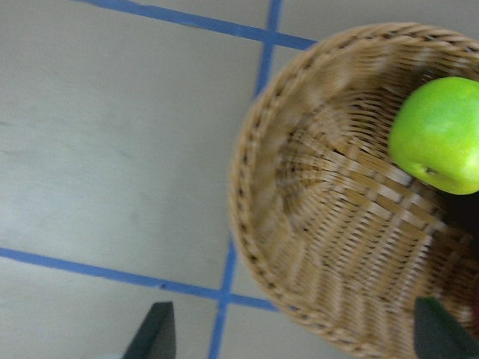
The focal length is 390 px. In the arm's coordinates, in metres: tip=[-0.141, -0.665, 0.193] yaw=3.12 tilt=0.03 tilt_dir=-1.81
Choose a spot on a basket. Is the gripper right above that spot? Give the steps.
Basket: at (245, 208)
Spot straight below the gripper: (276, 217)
Gap right in the picture ≈ -0.023 m
Gap up in the picture ≈ 0.018 m
Picture right, in the arm's axes = (cos(yaw), sin(yaw)) = (cos(3.12), sin(3.12)) = (-1.000, 0.022)
Picture up, in the arm's axes = (-sin(yaw), cos(yaw)) = (-0.022, -1.000)
Move = gap right × picture right + gap up × picture up = -0.023 × (-1.000, 0.022) + 0.018 × (-0.022, -1.000) = (0.023, -0.019) m
Goal = tip + move = (-0.141, -0.665) + (0.023, -0.019) = (-0.118, -0.684) m
Distance to move = √(0.023² + (-0.019)²) = 0.030 m
Lined up (within 0.02 m)? 0.030 ≥ 0.02, so no
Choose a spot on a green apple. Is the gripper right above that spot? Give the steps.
Green apple: at (451, 135)
Spot straight below the gripper: (276, 217)
Gap right in the picture ≈ 0.120 m
Gap up in the picture ≈ 0.067 m
Picture right, in the arm's axes = (cos(yaw), sin(yaw)) = (cos(3.12), sin(3.12)) = (-1.000, 0.022)
Picture up, in the arm's axes = (-sin(yaw), cos(yaw)) = (-0.022, -1.000)
Move = gap right × picture right + gap up × picture up = 0.120 × (-1.000, 0.022) + 0.067 × (-0.022, -1.000) = (-0.121, -0.064) m
Goal = tip + move = (-0.141, -0.665) + (-0.121, -0.064) = (-0.262, -0.729) m
Distance to move = √((-0.121)² + (-0.064)²) = 0.137 m
Lined up (within 0.02 m)? 0.137 ≥ 0.02, so no
